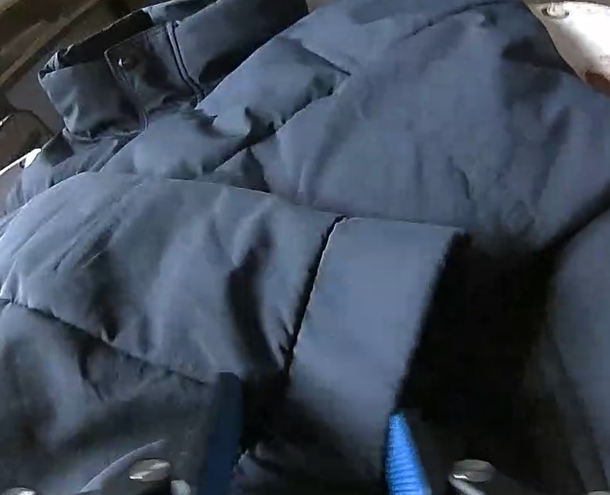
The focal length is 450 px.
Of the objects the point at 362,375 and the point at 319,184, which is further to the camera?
the point at 319,184

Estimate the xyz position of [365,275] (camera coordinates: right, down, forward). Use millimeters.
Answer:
(16, 7, 115)

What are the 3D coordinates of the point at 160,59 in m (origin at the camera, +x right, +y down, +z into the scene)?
(-0.125, -0.165, 0.351)

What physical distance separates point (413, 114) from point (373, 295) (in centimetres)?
9.3

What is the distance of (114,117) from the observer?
0.370m

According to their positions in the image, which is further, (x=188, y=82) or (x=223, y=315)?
(x=188, y=82)

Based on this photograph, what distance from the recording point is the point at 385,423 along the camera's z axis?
101mm

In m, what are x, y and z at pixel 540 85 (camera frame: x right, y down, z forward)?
(0.095, -0.067, 0.156)

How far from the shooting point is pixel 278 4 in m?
0.333

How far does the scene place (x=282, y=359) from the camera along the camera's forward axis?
0.389 ft

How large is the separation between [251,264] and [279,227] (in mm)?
15

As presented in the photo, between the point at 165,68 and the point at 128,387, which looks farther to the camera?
the point at 165,68

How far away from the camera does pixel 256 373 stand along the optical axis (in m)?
0.116

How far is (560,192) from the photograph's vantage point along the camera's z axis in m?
0.136

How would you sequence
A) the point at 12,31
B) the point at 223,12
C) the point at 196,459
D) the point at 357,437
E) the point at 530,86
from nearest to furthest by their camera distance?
1. the point at 196,459
2. the point at 357,437
3. the point at 530,86
4. the point at 223,12
5. the point at 12,31

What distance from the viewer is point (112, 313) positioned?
0.138 m

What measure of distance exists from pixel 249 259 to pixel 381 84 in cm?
10.6

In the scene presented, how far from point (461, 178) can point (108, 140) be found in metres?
0.331

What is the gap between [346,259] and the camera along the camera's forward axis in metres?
0.120

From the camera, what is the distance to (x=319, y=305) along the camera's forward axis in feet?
0.390

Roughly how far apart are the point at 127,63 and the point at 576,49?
1.156 feet

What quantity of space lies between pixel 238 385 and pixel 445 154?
10.7 centimetres

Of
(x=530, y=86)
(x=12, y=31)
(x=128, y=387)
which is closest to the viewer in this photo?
(x=128, y=387)
